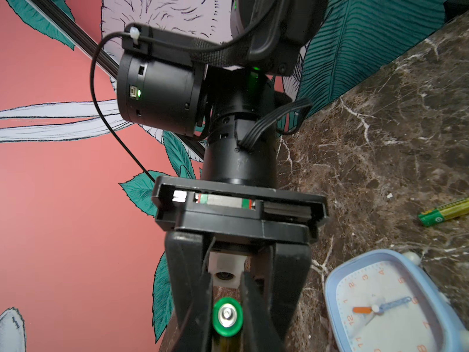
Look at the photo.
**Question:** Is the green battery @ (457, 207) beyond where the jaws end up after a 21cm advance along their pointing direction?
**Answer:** No.

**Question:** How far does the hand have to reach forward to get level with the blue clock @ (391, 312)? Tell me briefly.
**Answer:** 3.9cm from the fingertips.

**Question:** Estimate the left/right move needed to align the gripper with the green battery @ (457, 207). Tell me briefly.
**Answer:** Approximately 23.5cm to the right.

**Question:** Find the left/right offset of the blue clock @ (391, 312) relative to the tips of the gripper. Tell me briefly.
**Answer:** 14.3cm to the right, roughly.

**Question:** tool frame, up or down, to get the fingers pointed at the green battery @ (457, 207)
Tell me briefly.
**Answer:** It's down.

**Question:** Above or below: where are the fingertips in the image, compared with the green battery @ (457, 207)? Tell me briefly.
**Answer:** The fingertips appear below the green battery @ (457, 207) in the image.

